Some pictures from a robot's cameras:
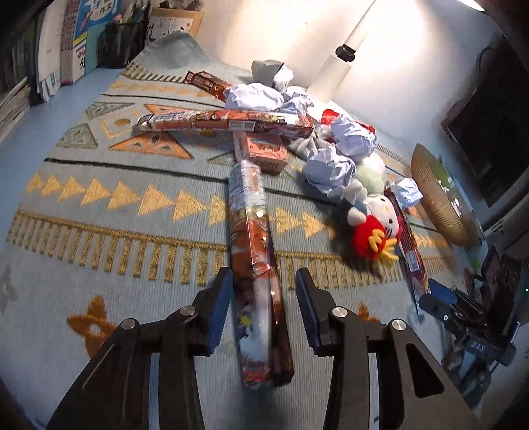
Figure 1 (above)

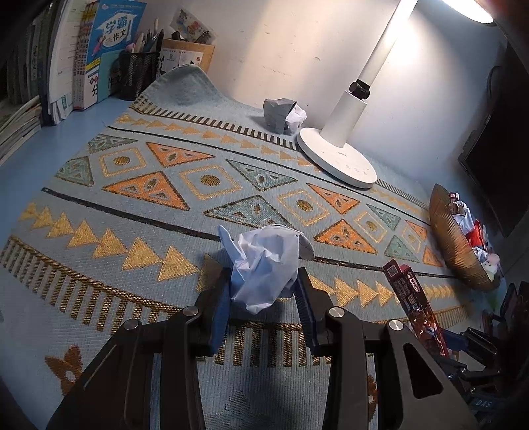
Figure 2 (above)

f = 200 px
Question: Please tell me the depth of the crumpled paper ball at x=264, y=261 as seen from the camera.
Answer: Approx. 102 mm

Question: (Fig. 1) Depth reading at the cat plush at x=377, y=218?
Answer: Approx. 174 mm

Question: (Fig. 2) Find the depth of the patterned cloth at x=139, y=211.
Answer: Approx. 141 mm

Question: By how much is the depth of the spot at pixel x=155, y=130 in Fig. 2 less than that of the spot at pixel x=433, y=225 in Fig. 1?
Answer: 93 mm

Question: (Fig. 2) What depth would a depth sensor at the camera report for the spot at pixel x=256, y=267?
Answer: Approx. 103 mm

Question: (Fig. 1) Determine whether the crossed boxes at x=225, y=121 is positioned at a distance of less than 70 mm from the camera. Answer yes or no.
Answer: No

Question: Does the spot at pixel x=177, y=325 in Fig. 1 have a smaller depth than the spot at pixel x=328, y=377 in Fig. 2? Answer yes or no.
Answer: Yes

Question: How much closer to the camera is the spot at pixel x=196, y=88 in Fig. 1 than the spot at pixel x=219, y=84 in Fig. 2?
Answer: 92 mm

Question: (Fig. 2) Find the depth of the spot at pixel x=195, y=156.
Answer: Approx. 209 mm

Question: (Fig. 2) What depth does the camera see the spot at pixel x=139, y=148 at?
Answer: Approx. 190 mm

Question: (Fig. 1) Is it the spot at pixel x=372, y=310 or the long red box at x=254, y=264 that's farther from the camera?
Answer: The spot at pixel x=372, y=310

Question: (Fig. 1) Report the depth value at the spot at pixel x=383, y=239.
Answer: Approx. 165 mm

